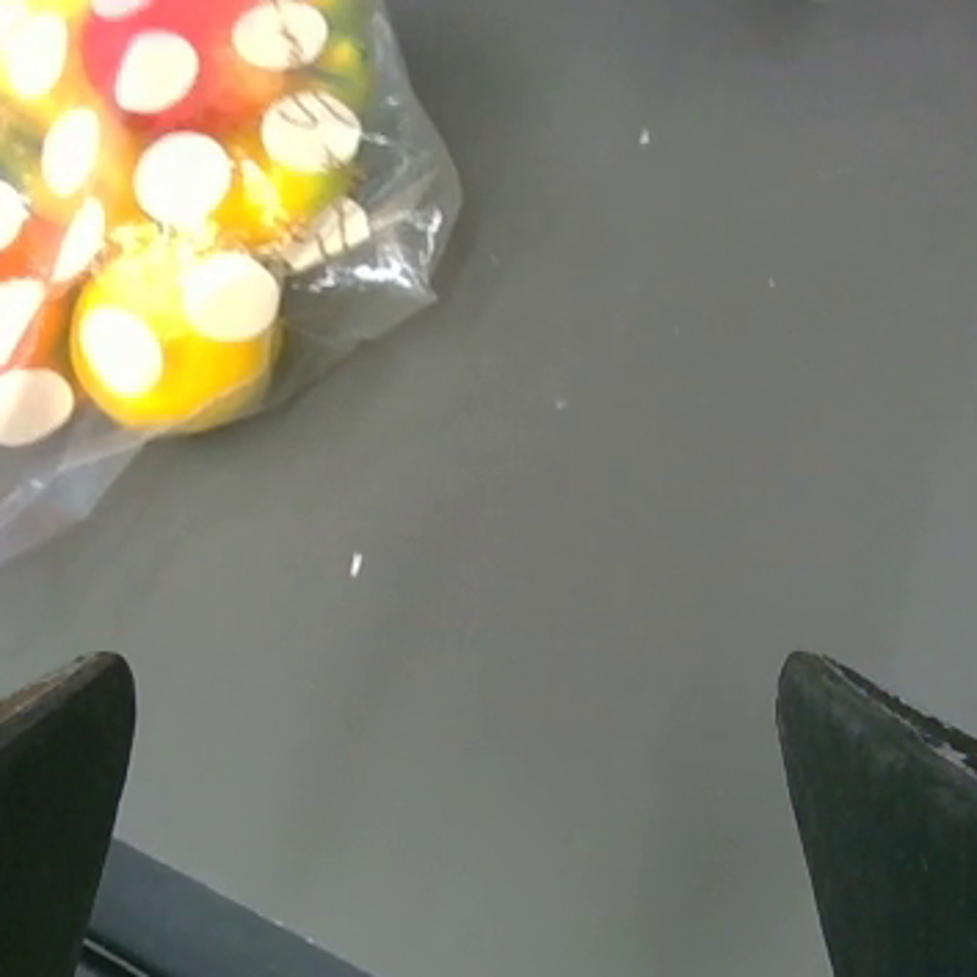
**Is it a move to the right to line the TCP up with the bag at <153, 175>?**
No

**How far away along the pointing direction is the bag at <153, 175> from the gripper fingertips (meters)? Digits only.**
0.214

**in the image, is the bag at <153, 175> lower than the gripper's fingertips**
No

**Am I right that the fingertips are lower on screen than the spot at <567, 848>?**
No

